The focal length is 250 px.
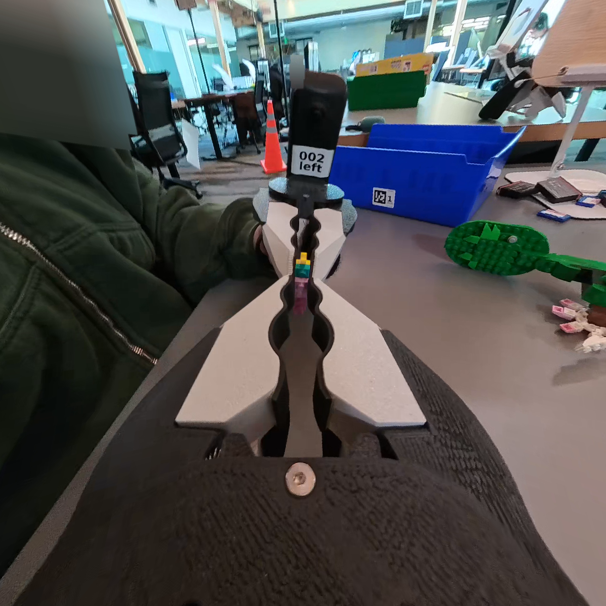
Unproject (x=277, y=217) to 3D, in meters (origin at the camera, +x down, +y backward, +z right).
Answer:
(-0.068, -0.200, -0.020)

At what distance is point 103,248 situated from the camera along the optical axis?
0.732 feet

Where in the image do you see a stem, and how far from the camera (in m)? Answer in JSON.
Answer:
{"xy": [495, 247], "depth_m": 0.282}

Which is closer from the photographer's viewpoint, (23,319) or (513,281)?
(23,319)

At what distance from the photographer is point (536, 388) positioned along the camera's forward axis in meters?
0.20

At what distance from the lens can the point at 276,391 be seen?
0.07 meters

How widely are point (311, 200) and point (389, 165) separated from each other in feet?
0.80

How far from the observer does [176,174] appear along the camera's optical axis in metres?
3.04

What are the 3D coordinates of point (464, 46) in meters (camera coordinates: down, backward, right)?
(-4.578, -4.534, 2.873)

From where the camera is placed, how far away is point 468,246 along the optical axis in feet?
0.98

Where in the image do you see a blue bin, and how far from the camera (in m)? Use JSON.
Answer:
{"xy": [419, 183], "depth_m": 0.385}

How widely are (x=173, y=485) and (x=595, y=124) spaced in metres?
0.90

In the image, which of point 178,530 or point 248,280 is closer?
point 178,530

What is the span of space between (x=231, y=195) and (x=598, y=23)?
2.69 metres

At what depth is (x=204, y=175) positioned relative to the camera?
335.2cm

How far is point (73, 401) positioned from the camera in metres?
0.19

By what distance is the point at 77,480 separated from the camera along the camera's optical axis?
0.577 feet

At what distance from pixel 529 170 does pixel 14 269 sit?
0.83m

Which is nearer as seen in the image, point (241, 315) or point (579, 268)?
point (241, 315)
